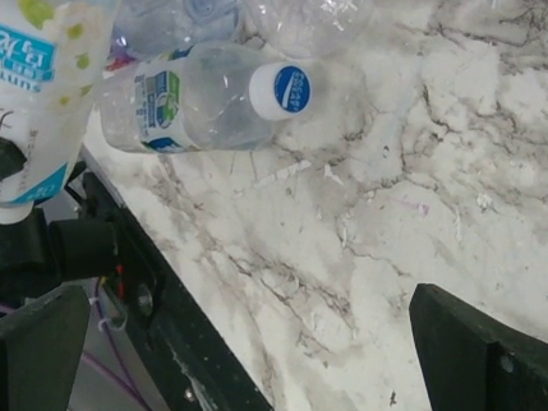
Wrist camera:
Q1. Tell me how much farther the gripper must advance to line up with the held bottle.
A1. 3.9 in

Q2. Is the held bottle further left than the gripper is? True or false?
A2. True

